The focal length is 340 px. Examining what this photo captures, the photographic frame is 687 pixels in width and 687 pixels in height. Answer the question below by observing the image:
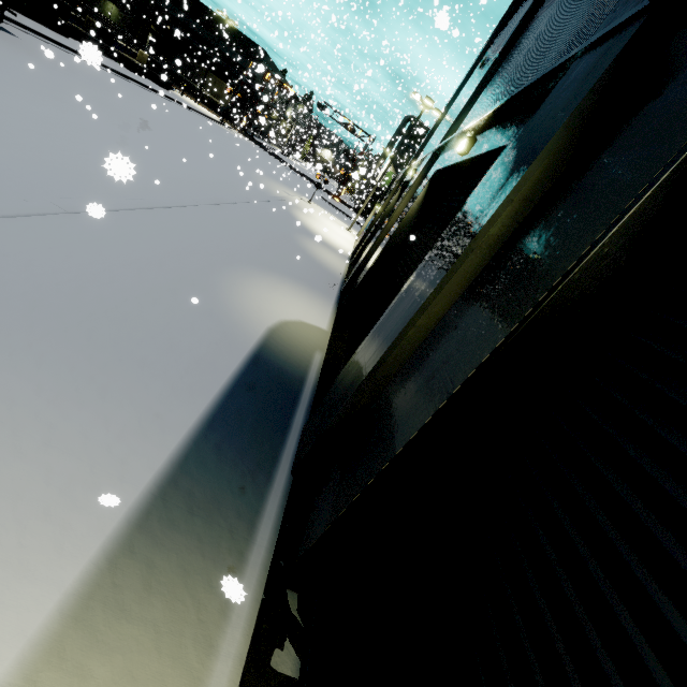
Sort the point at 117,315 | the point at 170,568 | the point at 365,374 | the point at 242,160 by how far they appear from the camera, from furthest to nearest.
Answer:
the point at 242,160, the point at 117,315, the point at 365,374, the point at 170,568

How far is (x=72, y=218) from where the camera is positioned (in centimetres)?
571

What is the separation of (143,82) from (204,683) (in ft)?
128

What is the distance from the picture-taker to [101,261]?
17.0 feet

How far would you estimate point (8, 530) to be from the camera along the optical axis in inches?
88.3

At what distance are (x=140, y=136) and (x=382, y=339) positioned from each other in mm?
15990

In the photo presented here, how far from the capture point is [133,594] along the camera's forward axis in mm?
2350

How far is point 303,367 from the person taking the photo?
6.08 m

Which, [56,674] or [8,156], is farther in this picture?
[8,156]

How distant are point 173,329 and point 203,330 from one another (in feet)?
1.57

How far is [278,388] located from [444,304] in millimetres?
3030

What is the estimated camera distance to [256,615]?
2.65 meters

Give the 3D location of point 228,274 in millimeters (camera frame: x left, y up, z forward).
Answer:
(2506, 1504, 7461)

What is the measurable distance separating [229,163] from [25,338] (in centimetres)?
2191

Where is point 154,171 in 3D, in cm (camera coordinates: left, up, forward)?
(627, 570, 1136)

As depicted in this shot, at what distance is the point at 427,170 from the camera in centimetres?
970

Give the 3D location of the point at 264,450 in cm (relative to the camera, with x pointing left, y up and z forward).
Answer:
(93, -125, 403)

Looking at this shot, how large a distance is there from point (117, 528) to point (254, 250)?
27.3ft

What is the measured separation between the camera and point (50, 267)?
4.46m

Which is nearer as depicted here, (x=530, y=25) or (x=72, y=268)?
(x=72, y=268)

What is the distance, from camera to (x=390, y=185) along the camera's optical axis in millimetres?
24359

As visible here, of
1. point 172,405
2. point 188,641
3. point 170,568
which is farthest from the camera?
point 172,405
